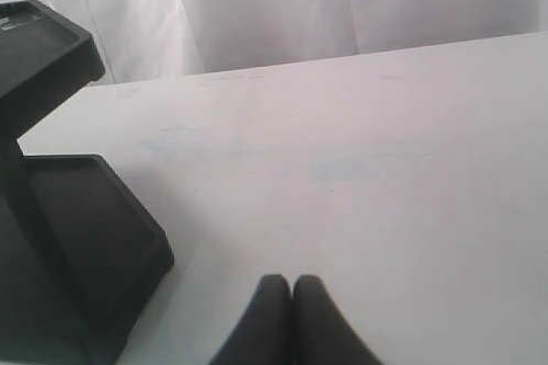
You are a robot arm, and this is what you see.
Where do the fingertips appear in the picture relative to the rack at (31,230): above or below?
below
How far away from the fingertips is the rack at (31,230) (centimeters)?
17.7 cm
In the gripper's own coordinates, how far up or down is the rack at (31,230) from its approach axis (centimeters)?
4.0 cm down
